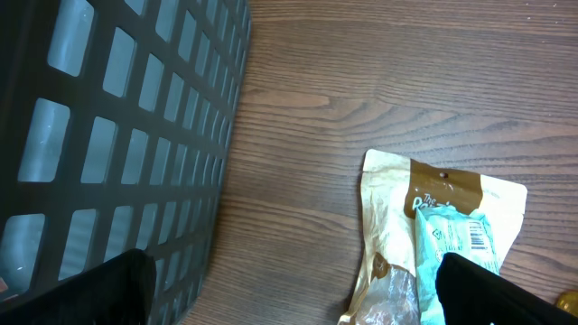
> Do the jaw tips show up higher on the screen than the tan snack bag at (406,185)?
No.
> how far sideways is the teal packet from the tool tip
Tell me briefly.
It's 13.8 centimetres right.
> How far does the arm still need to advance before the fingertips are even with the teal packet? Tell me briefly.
That'd be 12.5 centimetres.
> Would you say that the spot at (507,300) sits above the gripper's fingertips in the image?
No.
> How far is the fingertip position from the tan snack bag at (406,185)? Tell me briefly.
It's 20.9 centimetres.
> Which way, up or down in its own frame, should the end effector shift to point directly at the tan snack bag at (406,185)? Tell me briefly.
You'd move down.
